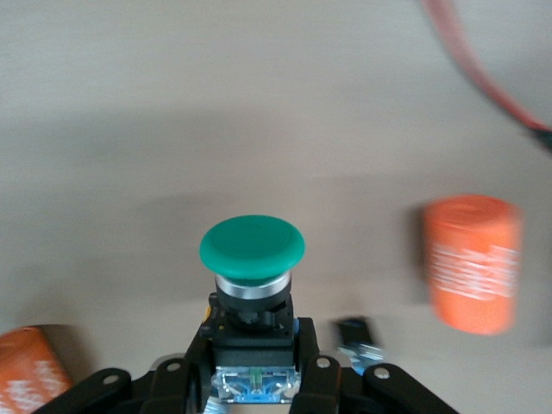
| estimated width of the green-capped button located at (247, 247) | 39 mm |
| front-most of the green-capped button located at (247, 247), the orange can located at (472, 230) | the green-capped button |
